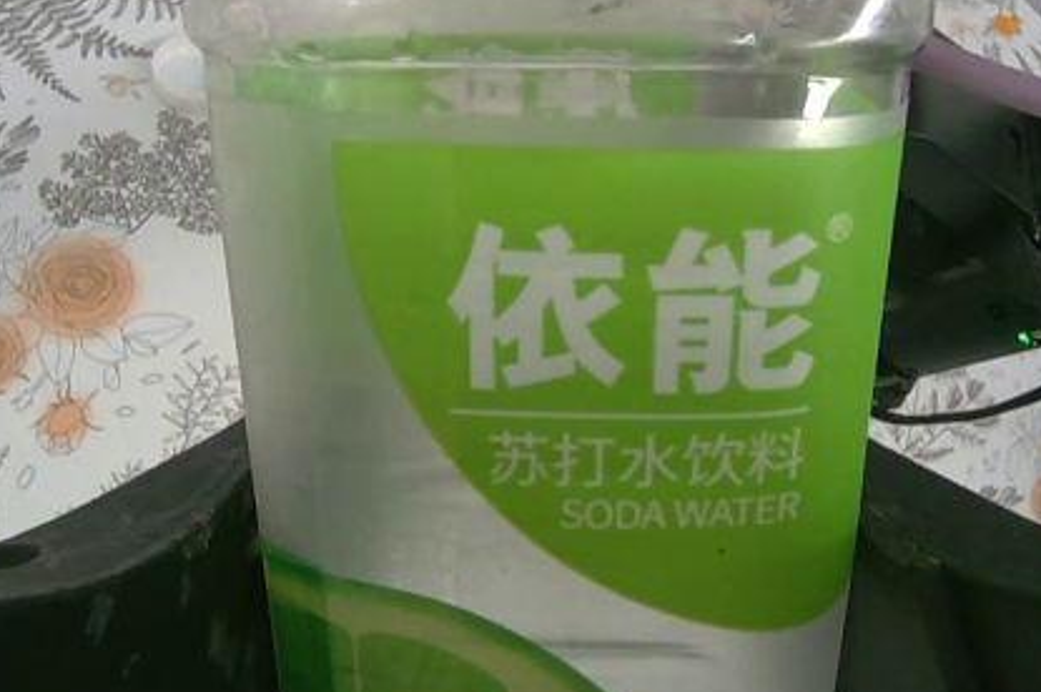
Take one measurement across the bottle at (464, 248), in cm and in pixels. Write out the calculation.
Real size ≈ 5.2 cm
Endpoints: (229, 248), (886, 248)
Apparent size = 886 - 229 = 657 px
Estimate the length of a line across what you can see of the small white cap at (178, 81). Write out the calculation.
Real size ≈ 3.4 cm
Endpoints: (174, 36), (181, 111)
Apparent size = √((181 - 174)² + (111 - 36)²) = 75 px
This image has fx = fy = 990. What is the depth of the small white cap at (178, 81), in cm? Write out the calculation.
Distance from the camera = focal length · real size / apparent size = 990 · 3.4 / 75 = 44.9 cm
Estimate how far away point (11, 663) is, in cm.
5.2
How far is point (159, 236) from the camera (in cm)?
40.1
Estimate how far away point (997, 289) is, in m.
0.250
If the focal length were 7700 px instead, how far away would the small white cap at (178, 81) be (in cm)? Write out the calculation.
Distance from the camera = focal length · real size / apparent size = 7700 · 3.4 / 75 = 349.1 cm
